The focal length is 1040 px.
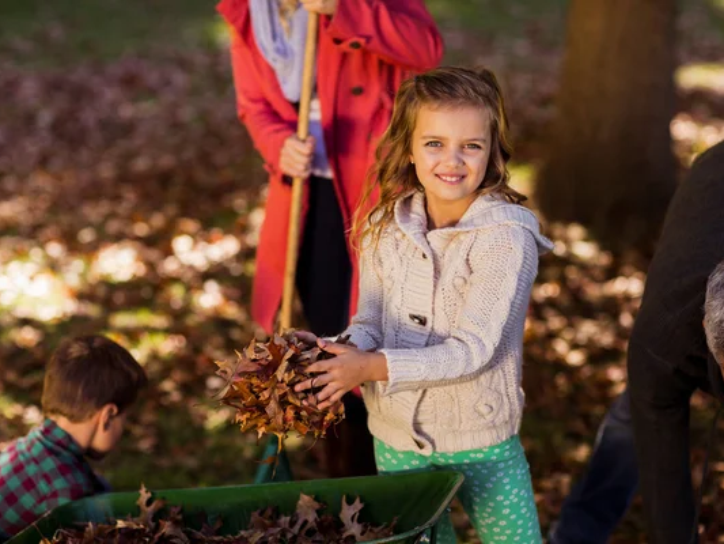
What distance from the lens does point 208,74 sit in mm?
13635

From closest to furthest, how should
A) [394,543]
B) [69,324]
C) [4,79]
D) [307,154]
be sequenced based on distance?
[394,543], [307,154], [69,324], [4,79]

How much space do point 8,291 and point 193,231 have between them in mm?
1588

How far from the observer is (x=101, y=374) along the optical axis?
381 centimetres

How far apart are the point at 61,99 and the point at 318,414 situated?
33.3ft

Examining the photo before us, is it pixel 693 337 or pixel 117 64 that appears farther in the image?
pixel 117 64

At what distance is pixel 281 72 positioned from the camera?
400 cm

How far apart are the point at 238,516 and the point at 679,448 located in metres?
1.38

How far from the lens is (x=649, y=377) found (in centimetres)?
313

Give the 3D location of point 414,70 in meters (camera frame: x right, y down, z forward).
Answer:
(0.20, -0.74, 3.84)

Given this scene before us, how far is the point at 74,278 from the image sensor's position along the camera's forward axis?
7.45m

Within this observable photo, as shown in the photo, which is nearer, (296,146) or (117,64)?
(296,146)

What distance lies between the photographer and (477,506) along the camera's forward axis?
129 inches

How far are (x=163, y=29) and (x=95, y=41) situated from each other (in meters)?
1.35

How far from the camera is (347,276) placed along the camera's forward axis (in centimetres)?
414

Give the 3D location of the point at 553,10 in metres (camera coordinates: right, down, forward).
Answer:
(3.22, -4.40, 17.54)

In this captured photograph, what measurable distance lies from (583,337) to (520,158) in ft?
10.5

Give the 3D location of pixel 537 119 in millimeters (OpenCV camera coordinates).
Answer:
(1820, -1587, 10821)

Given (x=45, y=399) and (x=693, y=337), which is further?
(x=45, y=399)

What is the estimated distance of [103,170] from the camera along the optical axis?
9.97 metres

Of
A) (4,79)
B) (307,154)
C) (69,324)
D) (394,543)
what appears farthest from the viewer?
(4,79)

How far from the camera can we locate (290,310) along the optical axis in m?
3.91

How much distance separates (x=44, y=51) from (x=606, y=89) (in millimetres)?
9617
